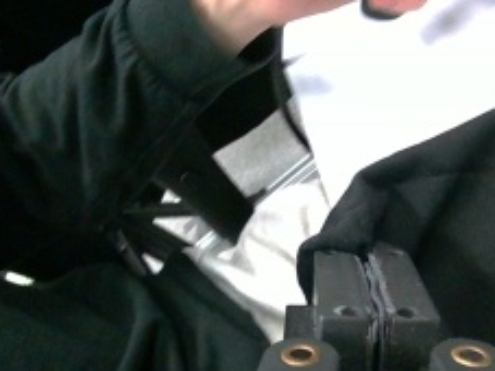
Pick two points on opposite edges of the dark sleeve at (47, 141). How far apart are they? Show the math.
True size ~ 12.7 cm
Edge pixels: (17, 76), (89, 231)
Size in the image = sqrt((89 - 17)**2 + (231 - 76)**2) = 171 px
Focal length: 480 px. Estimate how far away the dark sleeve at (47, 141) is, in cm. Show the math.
Distance from the camera = focal length * true size / size in the image = 480 * 12.7 / 171 = 35.6 cm
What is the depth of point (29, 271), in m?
0.414
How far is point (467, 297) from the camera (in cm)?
15.1
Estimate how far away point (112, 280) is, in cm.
39.0
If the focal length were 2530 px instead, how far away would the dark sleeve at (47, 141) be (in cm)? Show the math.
Distance from the camera = focal length * true size / size in the image = 2530 * 12.7 / 171 = 187.9 cm
